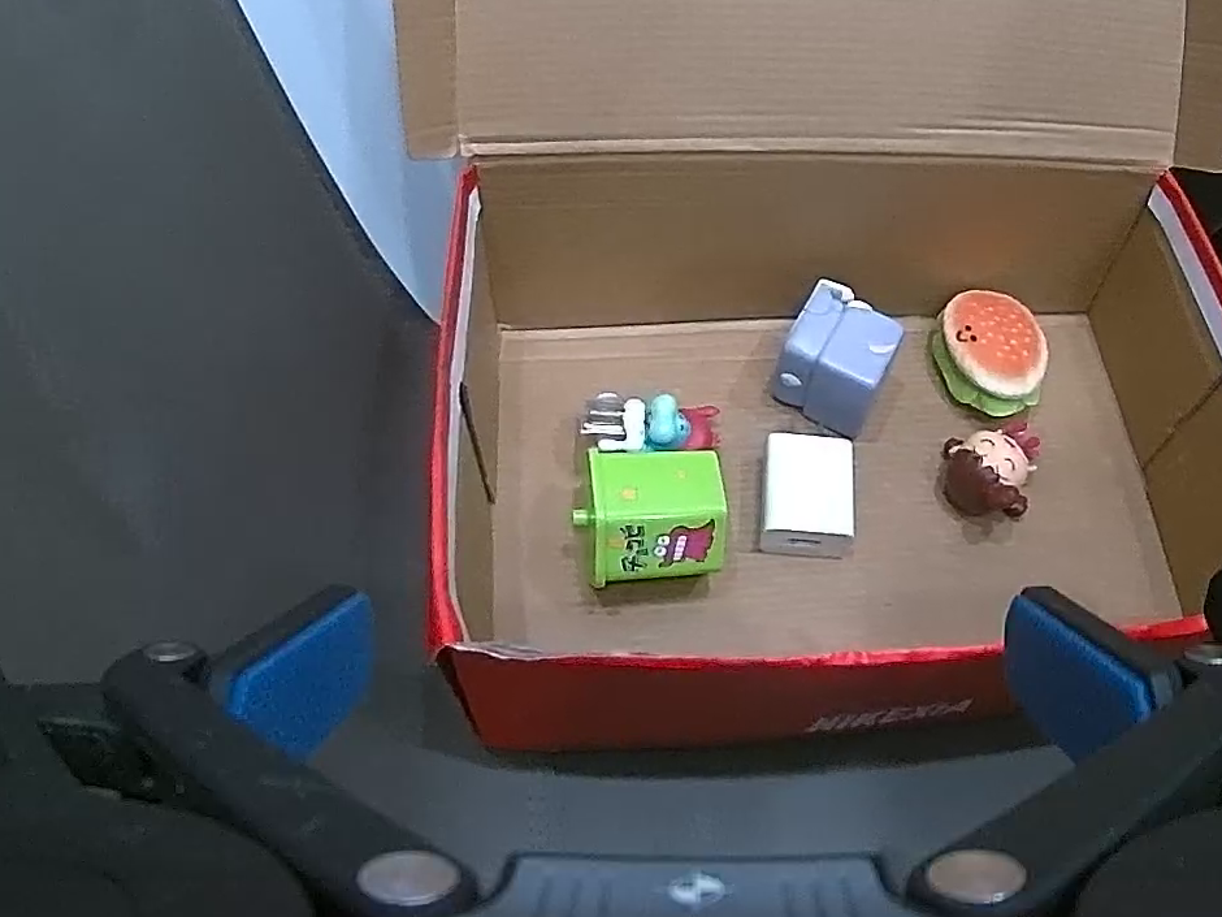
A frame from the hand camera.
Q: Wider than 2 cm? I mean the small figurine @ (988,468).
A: yes
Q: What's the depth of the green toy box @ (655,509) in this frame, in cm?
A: About 35.4 cm from the camera.
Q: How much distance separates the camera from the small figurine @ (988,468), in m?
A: I'd estimate 0.398 m.
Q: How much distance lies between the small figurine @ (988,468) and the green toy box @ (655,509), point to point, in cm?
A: Approximately 14.7 cm.
